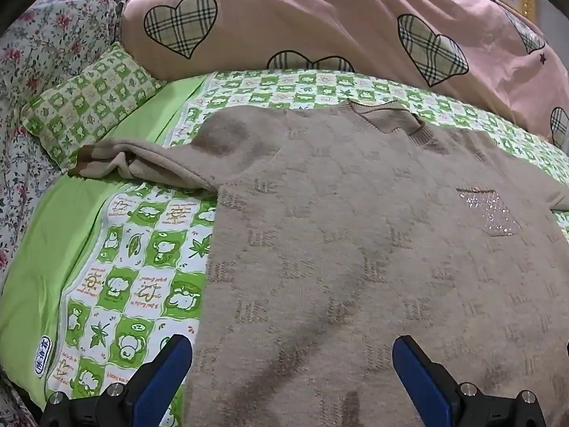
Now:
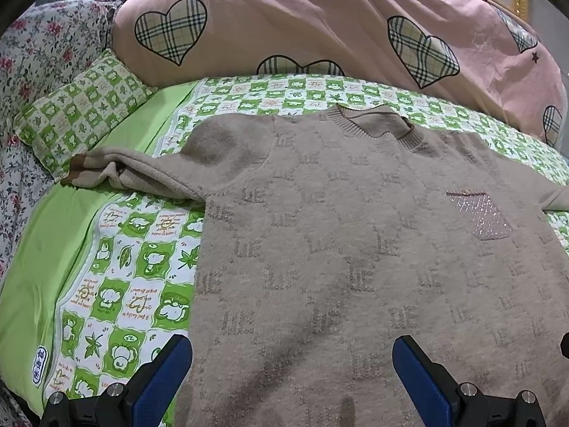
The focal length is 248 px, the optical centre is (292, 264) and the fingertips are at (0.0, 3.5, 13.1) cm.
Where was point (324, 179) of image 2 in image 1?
[337, 172]
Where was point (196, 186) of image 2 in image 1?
[208, 176]
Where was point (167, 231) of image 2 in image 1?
[178, 220]
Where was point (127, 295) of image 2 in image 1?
[136, 284]
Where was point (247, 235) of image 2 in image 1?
[260, 225]
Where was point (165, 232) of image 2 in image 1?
[176, 221]
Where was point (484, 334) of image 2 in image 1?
[495, 328]
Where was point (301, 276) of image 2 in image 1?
[316, 266]
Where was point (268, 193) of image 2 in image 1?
[281, 184]
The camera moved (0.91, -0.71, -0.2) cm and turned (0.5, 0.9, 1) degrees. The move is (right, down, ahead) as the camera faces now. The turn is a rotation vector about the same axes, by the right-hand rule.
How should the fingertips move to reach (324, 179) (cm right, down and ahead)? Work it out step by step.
In image 1: (337, 172)
Lens distortion: small
Without the rotation = (337, 172) rotated by (-0.5, -0.9, -1) degrees = (331, 174)
Shift in x = 331 - 324 = 7 px, too small to triangulate
Depth ≈ 29.1 cm
Right of the camera ≈ 3.9 cm
Down from the camera ≈ -10.5 cm
From the fingertips = (right, down, depth) - fingertips = (3.9, -10.5, 29.1) - (0.0, 3.5, 13.1) = (3.9, -14.0, 16.0) cm
Between the fingers? no
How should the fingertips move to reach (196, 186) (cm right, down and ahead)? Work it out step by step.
In image 1: (208, 176)
Lens distortion: too large to triangulate
Depth ≈ 26.7 cm
Right of the camera ≈ -11.3 cm
Down from the camera ≈ -9.2 cm
From the fingertips = (right, down, depth) - fingertips = (-11.3, -9.2, 26.7) - (0.0, 3.5, 13.1) = (-11.3, -12.7, 13.6) cm
Between the fingers? no
